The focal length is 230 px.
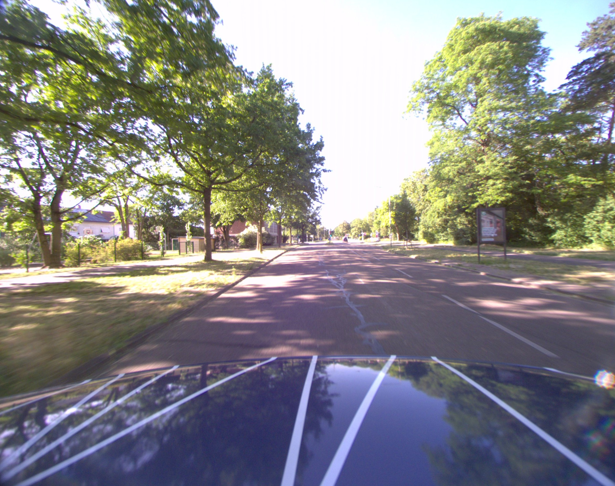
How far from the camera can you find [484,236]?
1235 centimetres

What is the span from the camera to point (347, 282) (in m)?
8.30

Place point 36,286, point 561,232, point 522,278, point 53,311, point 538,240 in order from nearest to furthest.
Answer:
point 53,311 → point 522,278 → point 36,286 → point 561,232 → point 538,240

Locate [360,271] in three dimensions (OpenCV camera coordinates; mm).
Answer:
(2447, 1339, 10646)

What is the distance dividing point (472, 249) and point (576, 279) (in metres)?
15.3

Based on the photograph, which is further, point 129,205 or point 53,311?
point 129,205

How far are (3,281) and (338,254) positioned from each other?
19783mm

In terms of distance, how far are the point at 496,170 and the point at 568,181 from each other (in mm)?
5426

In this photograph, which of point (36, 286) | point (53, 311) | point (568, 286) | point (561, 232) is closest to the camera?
point (53, 311)

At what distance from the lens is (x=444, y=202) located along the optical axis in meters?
29.8

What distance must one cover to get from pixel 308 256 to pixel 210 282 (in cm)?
1253

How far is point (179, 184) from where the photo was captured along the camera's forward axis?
15623 millimetres

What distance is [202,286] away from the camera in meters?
8.44

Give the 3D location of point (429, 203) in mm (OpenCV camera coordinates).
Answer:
(18864, -6013, 34817)

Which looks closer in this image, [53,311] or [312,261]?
[53,311]

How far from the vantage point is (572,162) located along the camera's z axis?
21.8 m

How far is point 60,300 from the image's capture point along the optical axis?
721 cm

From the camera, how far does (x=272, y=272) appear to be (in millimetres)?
12071

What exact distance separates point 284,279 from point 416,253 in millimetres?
14770

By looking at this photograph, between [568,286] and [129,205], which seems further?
[129,205]

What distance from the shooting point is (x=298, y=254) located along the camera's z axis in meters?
24.7

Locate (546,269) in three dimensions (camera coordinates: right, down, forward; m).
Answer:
(10.67, 1.17, 9.94)

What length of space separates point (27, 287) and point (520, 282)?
18.5m
